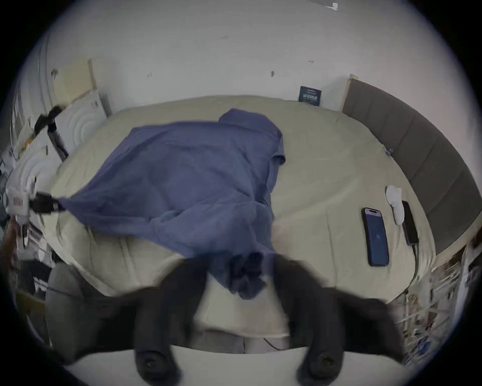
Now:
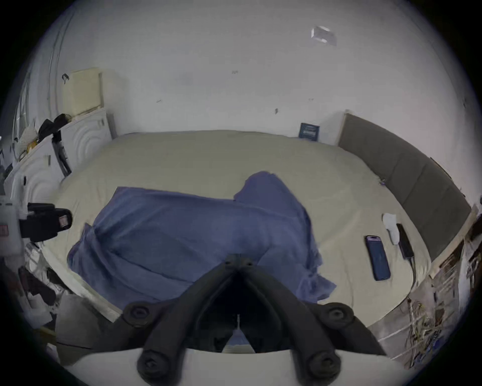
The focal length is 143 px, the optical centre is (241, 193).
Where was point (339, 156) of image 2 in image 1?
[341, 121]
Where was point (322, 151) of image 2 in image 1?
[323, 114]
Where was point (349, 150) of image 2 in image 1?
[353, 116]
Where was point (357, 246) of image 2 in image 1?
[351, 218]
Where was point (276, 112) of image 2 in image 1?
[272, 74]
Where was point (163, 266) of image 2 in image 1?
[126, 226]
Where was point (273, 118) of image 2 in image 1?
[270, 82]
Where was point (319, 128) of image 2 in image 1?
[321, 93]
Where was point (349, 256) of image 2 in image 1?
[340, 229]
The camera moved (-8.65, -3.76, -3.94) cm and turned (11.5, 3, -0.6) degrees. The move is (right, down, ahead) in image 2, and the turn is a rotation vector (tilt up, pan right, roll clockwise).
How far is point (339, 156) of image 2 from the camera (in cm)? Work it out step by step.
In image 1: (341, 121)
Lens distortion: too large to triangulate
Depth ≈ 74.9 cm
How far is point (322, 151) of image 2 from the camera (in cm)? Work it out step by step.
In image 1: (323, 114)
Lens distortion: too large to triangulate
Depth ≈ 80.6 cm
